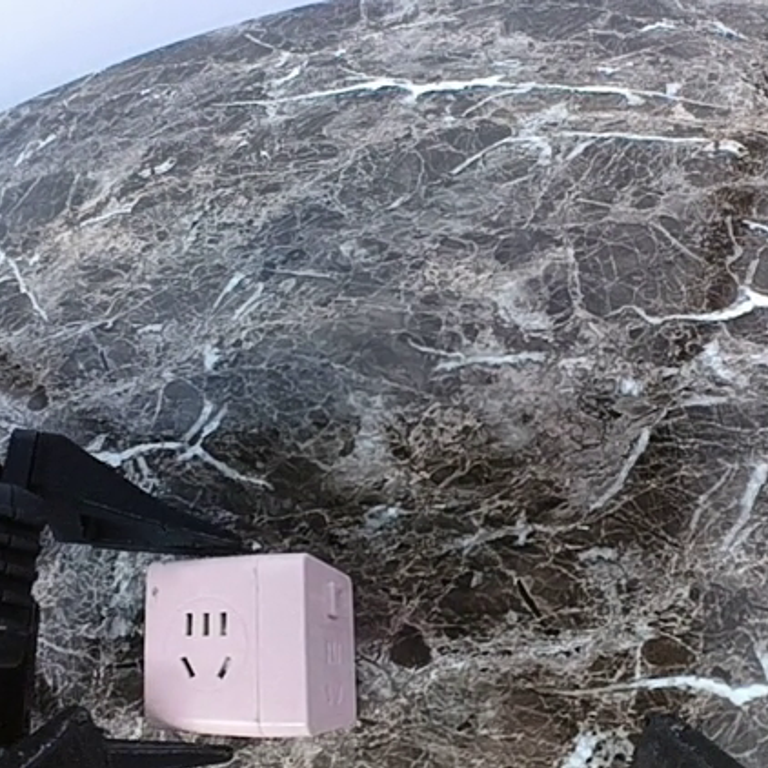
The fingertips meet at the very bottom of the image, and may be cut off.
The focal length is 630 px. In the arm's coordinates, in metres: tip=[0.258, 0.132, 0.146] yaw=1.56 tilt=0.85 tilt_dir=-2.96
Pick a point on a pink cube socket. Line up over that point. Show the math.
Pink cube socket: pixel (250, 632)
Where the gripper would land: (454, 711)
Error right in the image ≈ -0.057 m
Error up in the image ≈ 0.027 m
Image right, in the arm's axes = (cos(yaw), sin(yaw)) = (cos(1.56), sin(1.56)) = (0.011, 1.000)
Image up, in the arm's axes = (-sin(yaw), cos(yaw)) = (-1.000, 0.011)
Move = error right * image right + error up * image up = -0.057 * (0.011, 1.000) + 0.027 * (-1.000, 0.011) = (-0.028, -0.057) m
New position = tip + move = (0.258, 0.132) + (-0.028, -0.057) = (0.230, 0.075) m
Distance to move = sqrt((-0.028)^2 + (-0.057)^2) = 0.064 m
Already lined up (within 0.02 m)? 0.064 >= 0.02, so no
